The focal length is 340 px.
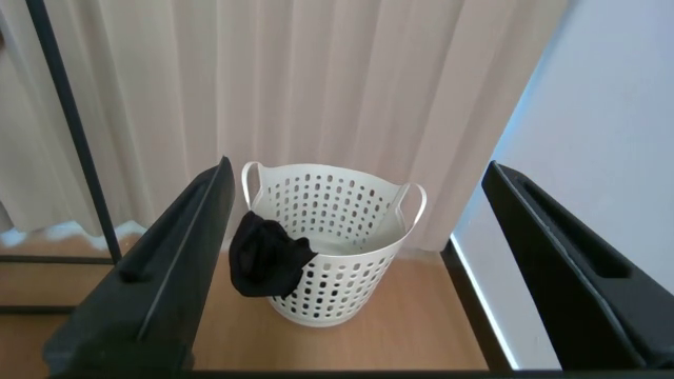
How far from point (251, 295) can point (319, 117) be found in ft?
1.584

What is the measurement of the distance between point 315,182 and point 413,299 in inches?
19.12

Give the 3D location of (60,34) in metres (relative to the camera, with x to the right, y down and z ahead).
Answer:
(-0.626, -0.354, 0.760)

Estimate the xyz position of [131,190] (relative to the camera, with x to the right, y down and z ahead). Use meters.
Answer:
(-0.623, 0.000, 1.023)

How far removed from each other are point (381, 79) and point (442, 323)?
0.736 m

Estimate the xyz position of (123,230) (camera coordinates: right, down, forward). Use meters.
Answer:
(-0.700, 0.131, 1.108)

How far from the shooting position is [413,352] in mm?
939

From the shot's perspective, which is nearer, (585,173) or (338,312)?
(585,173)

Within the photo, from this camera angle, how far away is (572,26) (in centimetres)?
77.6

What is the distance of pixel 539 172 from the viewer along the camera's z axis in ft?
2.769

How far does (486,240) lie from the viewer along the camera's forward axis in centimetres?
102.7

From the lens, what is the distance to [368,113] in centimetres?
91.8

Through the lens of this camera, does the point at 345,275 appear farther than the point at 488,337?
No

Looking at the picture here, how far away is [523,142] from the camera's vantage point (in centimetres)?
90.4

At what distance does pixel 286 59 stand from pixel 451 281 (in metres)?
0.890

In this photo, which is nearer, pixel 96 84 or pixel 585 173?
pixel 585 173

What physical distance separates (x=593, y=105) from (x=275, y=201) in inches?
31.70

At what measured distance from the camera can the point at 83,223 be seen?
3.364 ft

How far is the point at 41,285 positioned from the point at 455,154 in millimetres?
1223

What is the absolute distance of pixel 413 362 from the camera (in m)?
0.912

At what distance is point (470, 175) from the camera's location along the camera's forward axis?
1.042 m
